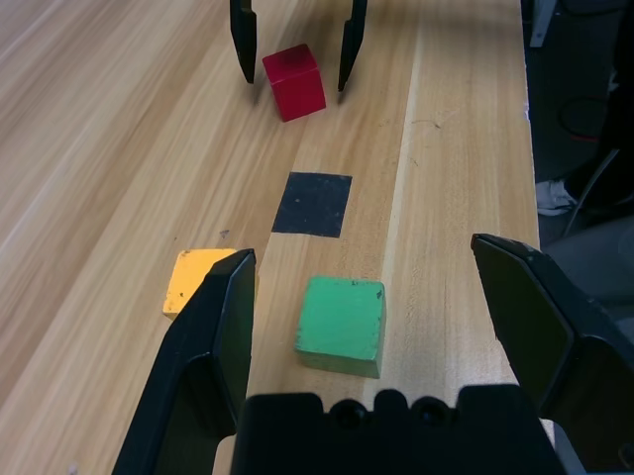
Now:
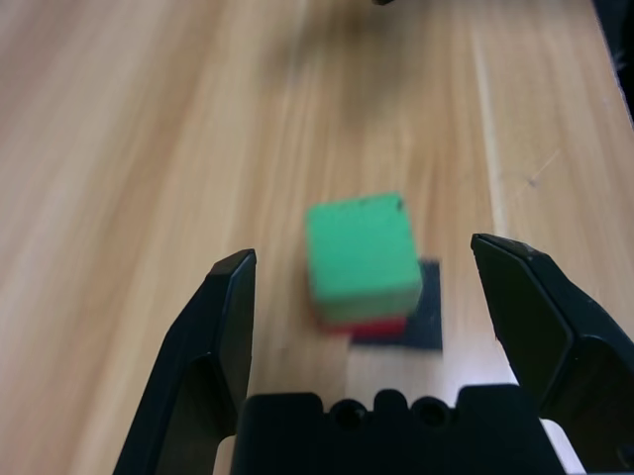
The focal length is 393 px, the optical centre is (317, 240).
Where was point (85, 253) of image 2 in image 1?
[96, 167]
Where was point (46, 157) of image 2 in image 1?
[79, 105]
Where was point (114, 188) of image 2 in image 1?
[124, 126]
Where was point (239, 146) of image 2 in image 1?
[221, 99]
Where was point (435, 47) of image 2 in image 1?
[387, 31]
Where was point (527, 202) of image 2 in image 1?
[430, 138]
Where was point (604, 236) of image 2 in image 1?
[484, 162]
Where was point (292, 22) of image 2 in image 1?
[281, 14]
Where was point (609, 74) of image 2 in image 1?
[519, 51]
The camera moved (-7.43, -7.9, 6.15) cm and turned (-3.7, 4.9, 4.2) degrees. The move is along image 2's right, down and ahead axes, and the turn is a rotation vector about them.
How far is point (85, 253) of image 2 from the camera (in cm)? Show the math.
Match in image 1: (96, 167)
Lens distortion: small
Without the rotation = (96, 167) rotated by (3.7, -4.9, -4.2) degrees = (40, 154)
Parallax in y = 154 - 253 = -99 px
Pixels from centre = 154 - 240 = -86 px
Depth = (focal length · move down - pixels from centre · move ahead) / parallax = (393 · (-7.9) - (-86) · 6.15) / (-99) = (-3104.7 - (-528.9)) / (-99) = -2575.8 / (-99) = 26.0 cm
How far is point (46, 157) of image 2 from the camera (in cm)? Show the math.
Match in image 1: (79, 105)
Lens distortion: small
Without the rotation = (79, 105) rotated by (3.7, -4.9, -4.2) degrees = (12, 88)
Parallax in y = 88 - 157 = -69 px
Pixels from centre = 88 - 240 = -152 px
Depth = (focal length · move down - pixels from centre · move ahead) / parallax = (393 · (-7.9) - (-152) · 6.15) / (-69) = (-3104.7 - (-934.8)) / (-69) = -2169.9 / (-69) = 31.4 cm
